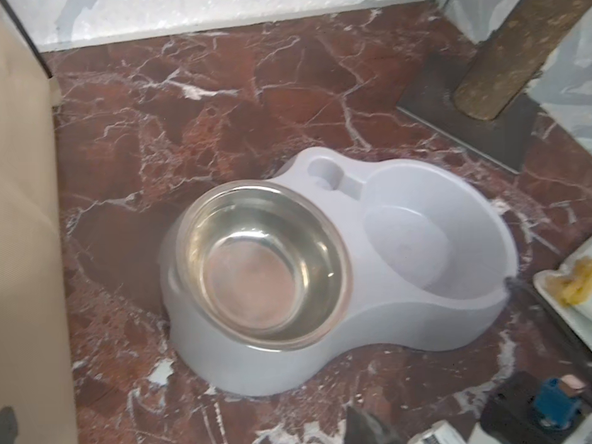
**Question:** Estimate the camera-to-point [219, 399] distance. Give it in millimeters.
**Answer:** about 317 mm

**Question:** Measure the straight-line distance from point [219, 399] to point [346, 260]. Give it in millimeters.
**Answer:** about 139 mm

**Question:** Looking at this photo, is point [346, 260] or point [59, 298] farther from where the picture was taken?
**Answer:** point [346, 260]

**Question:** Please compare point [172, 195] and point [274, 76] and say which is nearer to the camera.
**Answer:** point [172, 195]

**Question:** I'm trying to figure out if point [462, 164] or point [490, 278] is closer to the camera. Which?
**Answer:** point [490, 278]

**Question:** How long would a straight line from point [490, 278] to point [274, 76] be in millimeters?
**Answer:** about 298 mm

